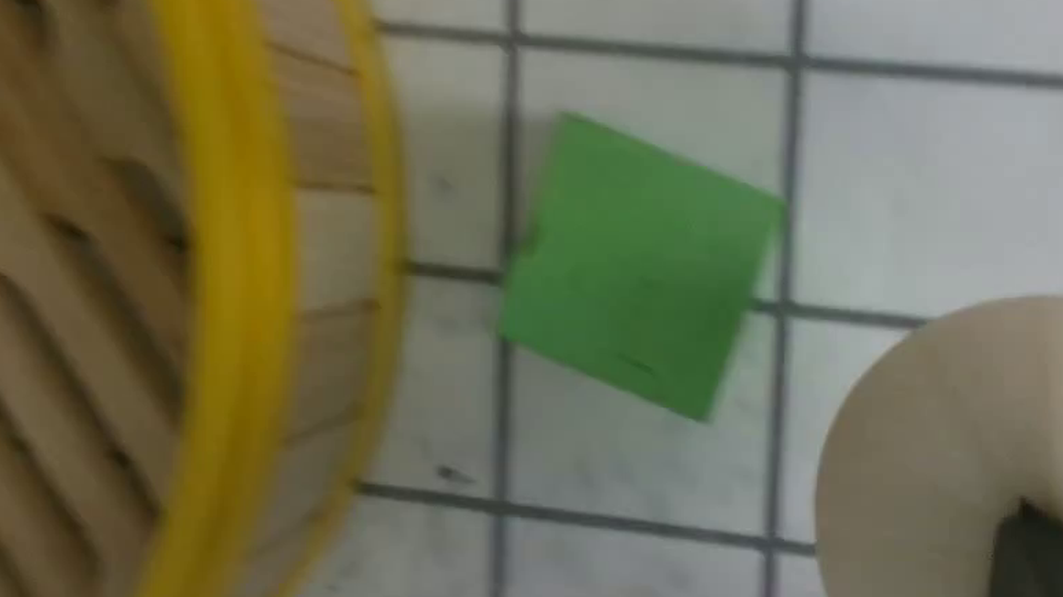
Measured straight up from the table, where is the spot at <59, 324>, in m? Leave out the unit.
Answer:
0.028
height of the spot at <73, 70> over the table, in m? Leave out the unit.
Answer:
0.030
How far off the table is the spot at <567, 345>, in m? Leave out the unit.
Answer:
0.034
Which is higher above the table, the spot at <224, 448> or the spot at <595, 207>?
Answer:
spot at <224, 448>
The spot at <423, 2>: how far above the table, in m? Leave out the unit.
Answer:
0.000
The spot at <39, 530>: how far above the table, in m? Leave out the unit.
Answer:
0.028
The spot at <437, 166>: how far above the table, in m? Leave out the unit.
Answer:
0.000
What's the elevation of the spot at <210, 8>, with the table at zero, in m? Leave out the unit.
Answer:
0.066
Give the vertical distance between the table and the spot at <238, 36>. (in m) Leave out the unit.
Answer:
0.062
